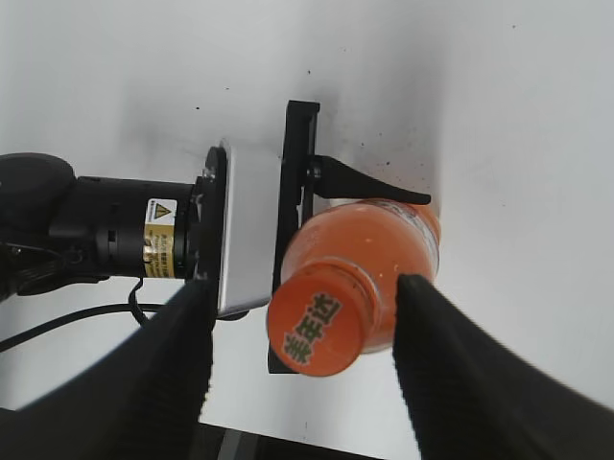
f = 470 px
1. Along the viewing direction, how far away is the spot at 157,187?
I'd estimate 0.265 m.
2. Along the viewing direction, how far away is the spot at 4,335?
I'd estimate 0.446 m.
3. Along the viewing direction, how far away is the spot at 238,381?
I'd estimate 0.396 m.
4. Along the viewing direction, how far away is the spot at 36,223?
I'd estimate 0.237 m.
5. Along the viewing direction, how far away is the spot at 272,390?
I'd estimate 0.390 m.
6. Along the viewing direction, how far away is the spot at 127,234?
I'd estimate 0.249 m.
